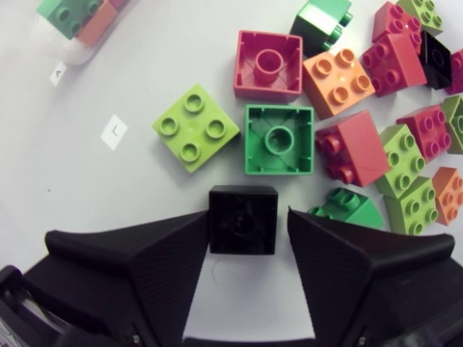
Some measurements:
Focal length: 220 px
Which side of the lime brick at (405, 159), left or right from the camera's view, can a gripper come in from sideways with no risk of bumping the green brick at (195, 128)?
Right

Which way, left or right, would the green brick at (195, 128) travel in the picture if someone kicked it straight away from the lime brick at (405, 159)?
Left

